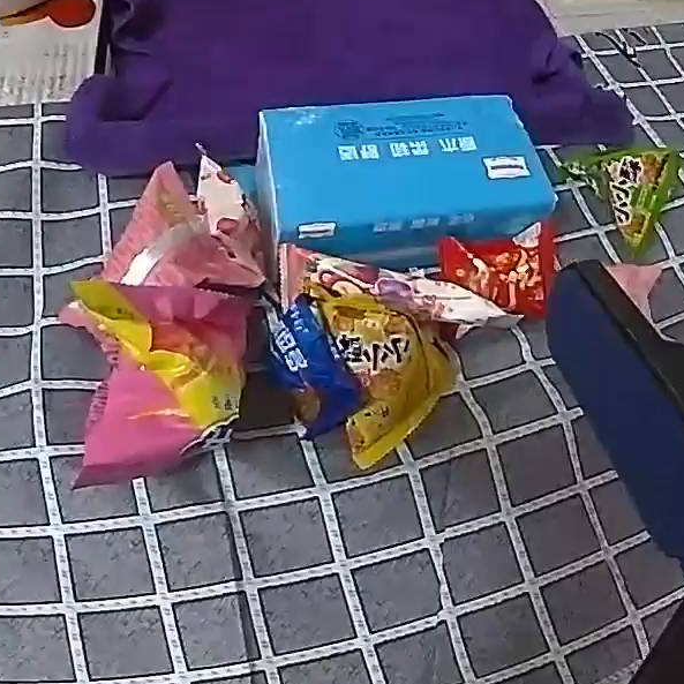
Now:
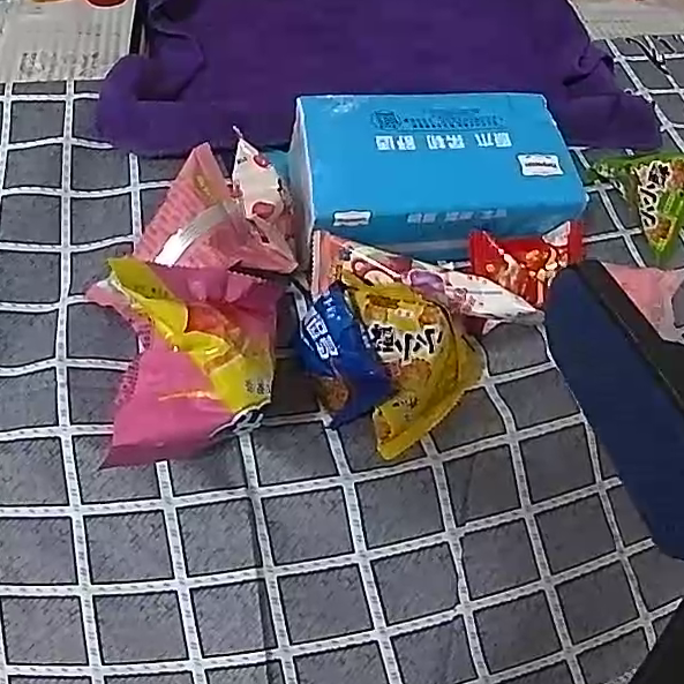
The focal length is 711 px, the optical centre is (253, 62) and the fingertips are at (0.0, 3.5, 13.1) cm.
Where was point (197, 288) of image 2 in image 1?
[164, 307]
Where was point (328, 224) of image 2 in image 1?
[293, 237]
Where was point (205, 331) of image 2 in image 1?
[170, 350]
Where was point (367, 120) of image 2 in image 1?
[330, 131]
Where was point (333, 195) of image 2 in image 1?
[298, 208]
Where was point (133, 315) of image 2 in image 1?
[101, 336]
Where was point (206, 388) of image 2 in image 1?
[174, 406]
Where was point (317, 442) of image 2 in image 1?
[292, 454]
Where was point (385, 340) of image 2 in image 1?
[353, 351]
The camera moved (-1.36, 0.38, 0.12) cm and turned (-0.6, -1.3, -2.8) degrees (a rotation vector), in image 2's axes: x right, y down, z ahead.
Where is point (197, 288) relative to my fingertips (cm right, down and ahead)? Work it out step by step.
Match in image 1: (164, 307)
Lens distortion: too large to triangulate
Depth: about 30.9 cm
Right of the camera: about -2.5 cm
Down from the camera: about 10.2 cm
From the fingertips = (right, down, depth) - fingertips = (-2.5, 10.2, 30.9) - (0.0, 3.5, 13.1) = (-2.5, 6.7, 17.8) cm
Would closing now pinch that exact spot? no
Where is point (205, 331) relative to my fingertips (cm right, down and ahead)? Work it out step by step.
Match in image 1: (170, 350)
Lens distortion: too large to triangulate
Depth: about 26.9 cm
Right of the camera: about -1.9 cm
Down from the camera: about 10.7 cm
From the fingertips = (right, down, depth) - fingertips = (-1.9, 10.7, 26.9) - (0.0, 3.5, 13.1) = (-1.9, 7.2, 13.8) cm
Would closing now pinch that exact spot? no
